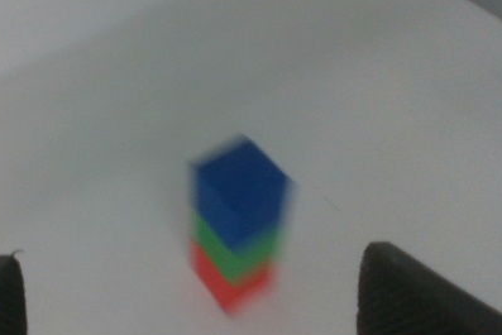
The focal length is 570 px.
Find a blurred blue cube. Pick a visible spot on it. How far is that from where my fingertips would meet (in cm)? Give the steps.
Where the fingertips would meet: pixel (189, 294), depth ≈ 11.9 cm
Blurred blue cube: pixel (240, 188), depth ≈ 39.3 cm
Ahead = object depth − fingertip depth = 39.3 − 11.9 = 27.4 cm
Right of the fingertips ≈ 4.5 cm
Down from the fingertips ≈ -0.1 cm
Total distance = √(ahead² + right² + down²) = √(27.4² + 4.5² + (-0.1)²) = 27.8 cm
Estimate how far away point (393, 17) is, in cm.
75.1
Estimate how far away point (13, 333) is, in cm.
11.2
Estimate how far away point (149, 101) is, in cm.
67.1
